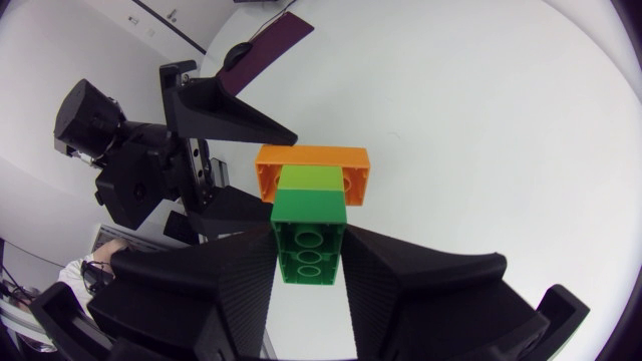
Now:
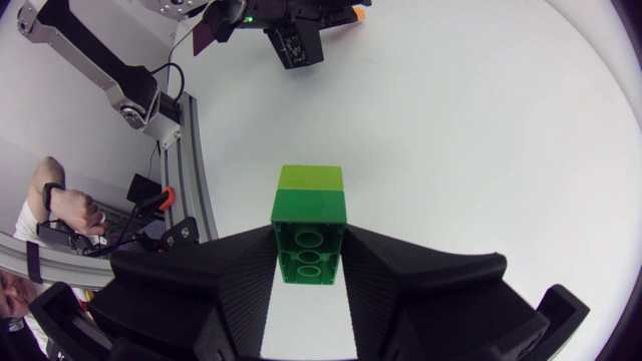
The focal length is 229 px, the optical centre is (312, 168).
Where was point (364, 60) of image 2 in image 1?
[388, 134]
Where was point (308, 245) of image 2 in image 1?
on the gripper
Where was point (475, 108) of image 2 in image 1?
[498, 187]
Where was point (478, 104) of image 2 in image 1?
[502, 182]
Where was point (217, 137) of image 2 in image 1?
hidden
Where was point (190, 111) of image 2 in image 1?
[221, 179]
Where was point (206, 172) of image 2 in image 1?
hidden
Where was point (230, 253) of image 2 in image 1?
on the gripper
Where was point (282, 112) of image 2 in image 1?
hidden
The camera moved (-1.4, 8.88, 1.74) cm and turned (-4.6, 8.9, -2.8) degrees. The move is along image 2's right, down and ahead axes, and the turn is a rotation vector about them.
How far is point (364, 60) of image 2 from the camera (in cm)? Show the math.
Same point in image 1: (388, 134)
Lens distortion: too large to triangulate
Depth by eye: about 30.4 cm
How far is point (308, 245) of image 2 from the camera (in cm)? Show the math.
Same point in image 1: it moves with the camera, so can't triangulate
Depth by eye: about 10.7 cm
